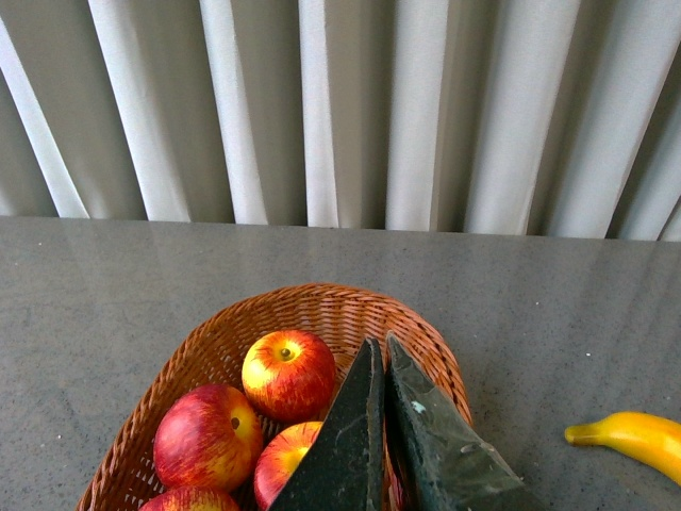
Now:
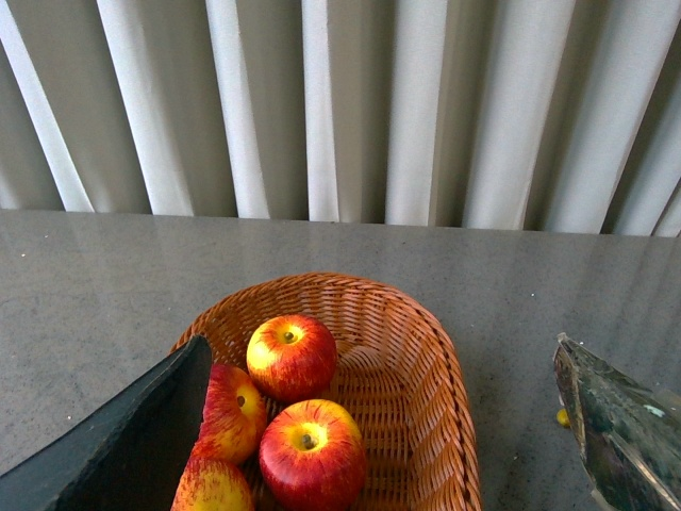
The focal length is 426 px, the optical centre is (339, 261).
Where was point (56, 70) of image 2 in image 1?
[48, 75]
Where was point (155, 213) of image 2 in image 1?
[151, 219]
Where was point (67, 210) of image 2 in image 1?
[61, 216]
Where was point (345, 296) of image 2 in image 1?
[344, 308]
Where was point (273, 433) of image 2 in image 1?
[269, 460]
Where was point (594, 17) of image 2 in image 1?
[599, 17]
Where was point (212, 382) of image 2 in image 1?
[204, 405]
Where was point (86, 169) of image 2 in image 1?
[80, 175]
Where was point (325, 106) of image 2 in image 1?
[323, 110]
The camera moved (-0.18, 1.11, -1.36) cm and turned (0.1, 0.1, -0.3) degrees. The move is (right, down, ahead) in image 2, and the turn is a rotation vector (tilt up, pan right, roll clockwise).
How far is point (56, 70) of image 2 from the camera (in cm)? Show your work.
Match in image 1: (48, 75)
Lens distortion: small
With the camera's turn undone = (48, 75) rotated by (-0.1, -0.1, 0.3) degrees = (48, 74)
Shift in x = 48 - 56 = -8 px, too small to triangulate
Depth by eye ≈ 58.8 cm
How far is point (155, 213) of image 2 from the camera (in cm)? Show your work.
Match in image 1: (151, 219)
Lens distortion: small
With the camera's turn undone = (151, 219) rotated by (-0.1, -0.1, 0.3) degrees = (150, 219)
Shift in y = 219 - 213 = 6 px, too small to triangulate
Depth by eye ≈ 73.3 cm
